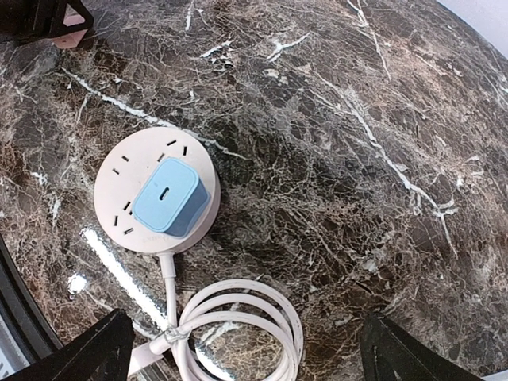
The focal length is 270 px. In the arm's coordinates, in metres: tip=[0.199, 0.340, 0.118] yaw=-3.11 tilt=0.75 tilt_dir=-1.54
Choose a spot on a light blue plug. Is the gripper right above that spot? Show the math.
Light blue plug: at (173, 198)
Spot straight below the gripper: (248, 303)
Error right in the image: about -0.041 m
Error up in the image: about 0.061 m
Image right, in the arm's axes = (cos(yaw), sin(yaw)) = (cos(-3.11), sin(-3.11)) = (-1.000, -0.032)
Image up, in the arm's axes = (-sin(yaw), cos(yaw)) = (0.032, -1.000)
Move = error right * image right + error up * image up = -0.041 * (-1.000, -0.032) + 0.061 * (0.032, -1.000) = (0.043, -0.060) m
New position = tip + move = (0.199, 0.340) + (0.043, -0.060) = (0.242, 0.280) m
Distance to move = sqrt(0.043^2 + (-0.060)^2) = 0.074 m
Lined up (within 0.02 m)? 0.074 >= 0.02, so no
